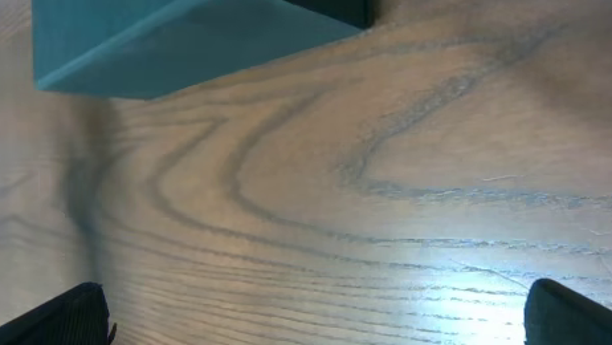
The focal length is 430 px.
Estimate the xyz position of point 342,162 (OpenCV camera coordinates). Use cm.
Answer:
(1.9, -0.5, 22.3)

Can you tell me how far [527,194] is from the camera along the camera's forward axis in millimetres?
166

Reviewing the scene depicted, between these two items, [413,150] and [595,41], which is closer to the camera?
[595,41]

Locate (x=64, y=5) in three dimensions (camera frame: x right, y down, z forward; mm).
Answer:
(-133, -91, 232)

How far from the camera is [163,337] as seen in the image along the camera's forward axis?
345 mm

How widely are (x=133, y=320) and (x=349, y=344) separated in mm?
231

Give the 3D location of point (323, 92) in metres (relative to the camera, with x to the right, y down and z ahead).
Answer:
(0.010, -0.043, 0.228)

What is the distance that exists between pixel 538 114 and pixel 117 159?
0.337 meters

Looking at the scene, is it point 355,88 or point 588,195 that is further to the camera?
point 355,88

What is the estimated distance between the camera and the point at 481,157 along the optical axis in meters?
0.177

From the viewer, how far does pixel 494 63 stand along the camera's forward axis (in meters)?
0.171

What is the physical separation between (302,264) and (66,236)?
0.338 m

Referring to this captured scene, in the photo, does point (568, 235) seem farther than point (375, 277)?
No

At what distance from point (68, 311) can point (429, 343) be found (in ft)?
0.527

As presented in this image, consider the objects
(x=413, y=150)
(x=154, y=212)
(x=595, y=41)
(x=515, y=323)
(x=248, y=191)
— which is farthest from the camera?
(x=154, y=212)

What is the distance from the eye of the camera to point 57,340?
3.15 inches

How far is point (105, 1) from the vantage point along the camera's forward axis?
200 mm

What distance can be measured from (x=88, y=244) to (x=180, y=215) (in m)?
0.170

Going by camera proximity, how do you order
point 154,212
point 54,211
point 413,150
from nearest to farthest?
point 413,150, point 154,212, point 54,211

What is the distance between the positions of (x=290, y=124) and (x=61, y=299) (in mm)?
173

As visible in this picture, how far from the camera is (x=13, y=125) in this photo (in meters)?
0.567

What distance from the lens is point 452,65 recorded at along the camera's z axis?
0.599 ft

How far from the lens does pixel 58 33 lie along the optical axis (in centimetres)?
23.8
